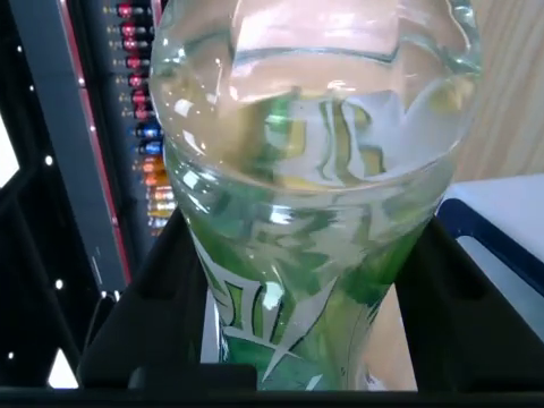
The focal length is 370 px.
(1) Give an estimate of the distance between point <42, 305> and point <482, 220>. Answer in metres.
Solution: 3.82 meters
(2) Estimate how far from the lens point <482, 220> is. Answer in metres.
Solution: 0.14 meters
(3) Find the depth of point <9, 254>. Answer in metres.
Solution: 2.85 meters
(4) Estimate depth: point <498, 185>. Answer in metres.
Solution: 0.15 meters
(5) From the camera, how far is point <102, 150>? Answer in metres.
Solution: 1.70 meters
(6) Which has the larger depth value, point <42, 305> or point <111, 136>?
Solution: Point <42, 305>
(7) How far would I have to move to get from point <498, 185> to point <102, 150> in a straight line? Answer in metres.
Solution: 1.80 meters
